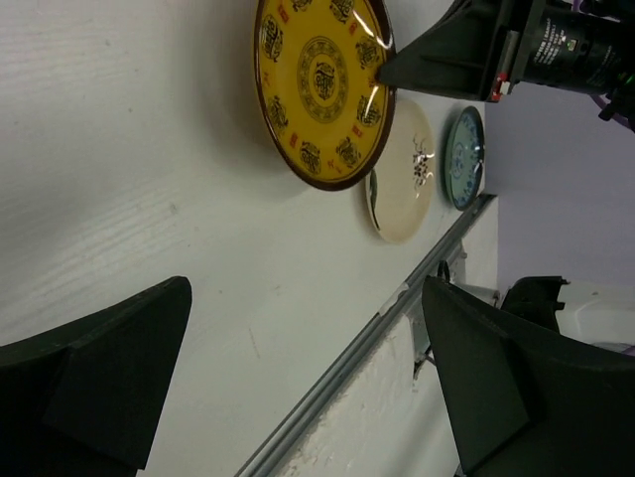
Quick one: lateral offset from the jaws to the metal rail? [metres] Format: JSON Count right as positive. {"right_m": 0.072}
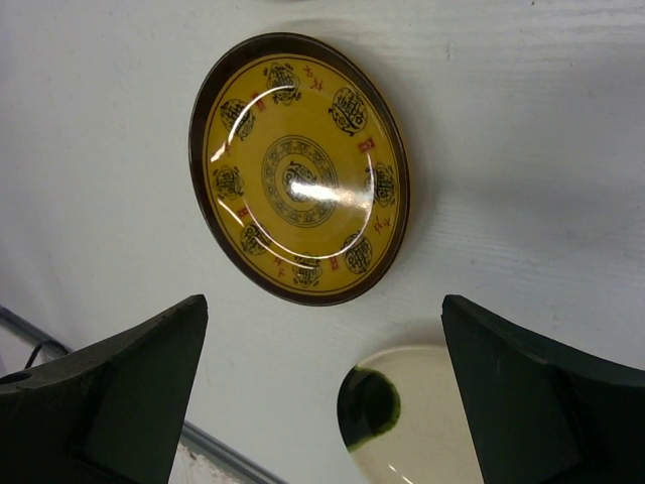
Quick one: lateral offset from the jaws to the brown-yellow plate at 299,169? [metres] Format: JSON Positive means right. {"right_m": -0.013}
